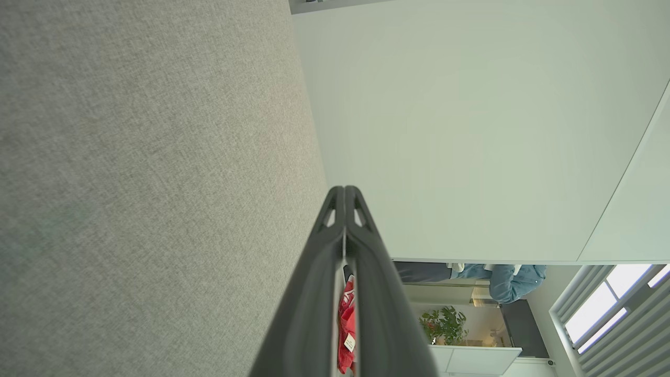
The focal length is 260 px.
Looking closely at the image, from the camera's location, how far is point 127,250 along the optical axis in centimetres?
12.2

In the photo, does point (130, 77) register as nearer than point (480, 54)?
Yes

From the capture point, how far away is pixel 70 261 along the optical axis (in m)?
0.101

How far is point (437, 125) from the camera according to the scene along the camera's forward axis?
74.0 cm

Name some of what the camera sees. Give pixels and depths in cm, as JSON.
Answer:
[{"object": "worktop", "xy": [131, 184], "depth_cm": 12.2}]

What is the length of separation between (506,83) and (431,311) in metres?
4.495

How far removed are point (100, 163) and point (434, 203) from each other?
91.9 cm

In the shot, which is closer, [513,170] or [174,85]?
[174,85]

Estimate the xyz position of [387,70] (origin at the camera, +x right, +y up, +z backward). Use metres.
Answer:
(0.128, 0.291, -0.667)

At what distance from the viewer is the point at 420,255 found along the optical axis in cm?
106.2

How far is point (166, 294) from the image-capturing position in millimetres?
143

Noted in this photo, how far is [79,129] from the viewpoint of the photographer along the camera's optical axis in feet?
0.329

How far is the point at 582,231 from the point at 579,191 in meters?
0.185

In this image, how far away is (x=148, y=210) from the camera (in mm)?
131

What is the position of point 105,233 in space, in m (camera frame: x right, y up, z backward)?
(-0.108, -0.024, -0.112)

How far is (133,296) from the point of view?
126 mm

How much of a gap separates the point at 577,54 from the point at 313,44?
626 mm

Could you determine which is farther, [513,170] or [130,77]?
[513,170]
